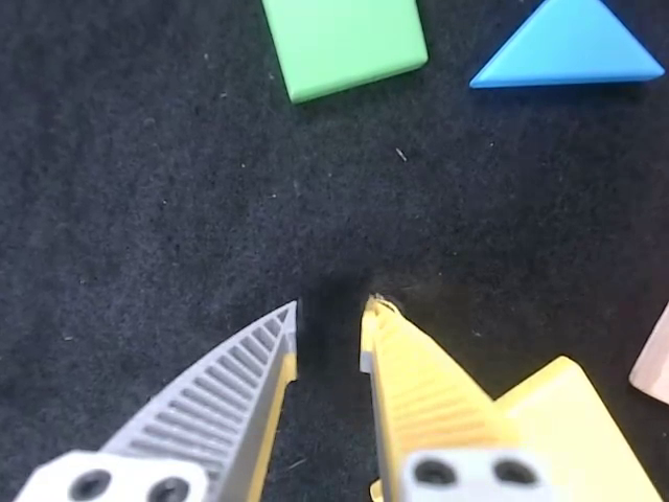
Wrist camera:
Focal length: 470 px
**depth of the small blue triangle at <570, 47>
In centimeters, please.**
12.3

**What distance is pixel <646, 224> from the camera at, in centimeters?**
13.6

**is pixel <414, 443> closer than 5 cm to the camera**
No.

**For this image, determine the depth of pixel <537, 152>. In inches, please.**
5.3

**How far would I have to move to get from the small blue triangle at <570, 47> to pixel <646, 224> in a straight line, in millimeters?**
55

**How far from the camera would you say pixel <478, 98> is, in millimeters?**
135

